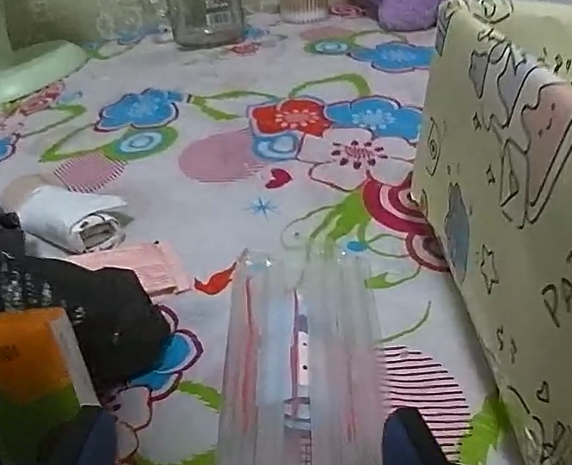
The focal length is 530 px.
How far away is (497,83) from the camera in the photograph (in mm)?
129

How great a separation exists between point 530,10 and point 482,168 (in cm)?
7.6

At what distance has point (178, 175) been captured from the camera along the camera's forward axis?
290mm

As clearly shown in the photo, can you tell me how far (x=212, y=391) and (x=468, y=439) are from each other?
0.276ft

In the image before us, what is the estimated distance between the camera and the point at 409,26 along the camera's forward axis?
0.51m

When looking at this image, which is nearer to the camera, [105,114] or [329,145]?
[329,145]

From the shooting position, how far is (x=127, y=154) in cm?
32.2

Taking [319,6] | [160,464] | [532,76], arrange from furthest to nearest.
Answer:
[319,6]
[160,464]
[532,76]

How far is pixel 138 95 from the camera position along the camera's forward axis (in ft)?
1.33

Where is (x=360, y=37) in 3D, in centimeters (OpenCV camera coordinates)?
(7.6, -19.5, 50.1)

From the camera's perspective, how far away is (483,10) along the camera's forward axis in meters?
0.17

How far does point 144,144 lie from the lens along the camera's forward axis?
0.33 meters

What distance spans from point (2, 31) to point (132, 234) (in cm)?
40.5

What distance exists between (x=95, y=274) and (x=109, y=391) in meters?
0.04

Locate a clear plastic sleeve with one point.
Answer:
[295,373]

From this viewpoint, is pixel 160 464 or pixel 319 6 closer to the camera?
pixel 160 464

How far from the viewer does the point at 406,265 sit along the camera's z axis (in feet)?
0.70

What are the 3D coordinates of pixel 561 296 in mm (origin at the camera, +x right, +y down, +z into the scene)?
(61, 13, 106)
